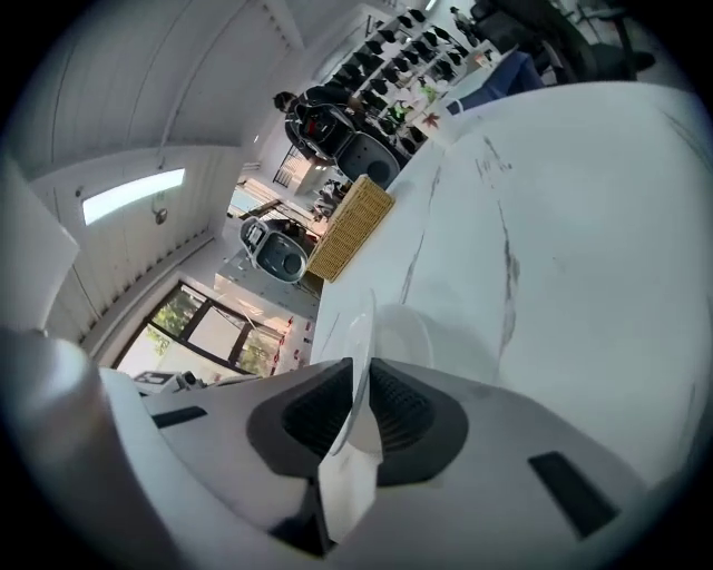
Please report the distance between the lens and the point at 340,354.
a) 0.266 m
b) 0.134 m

a)

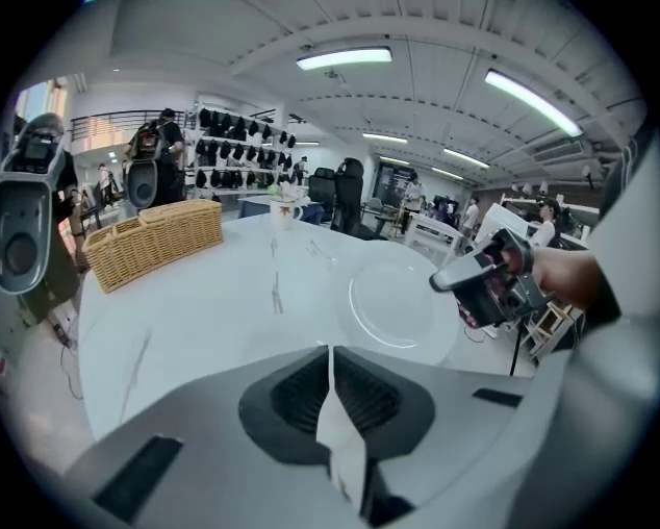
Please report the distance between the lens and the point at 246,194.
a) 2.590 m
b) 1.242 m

a)

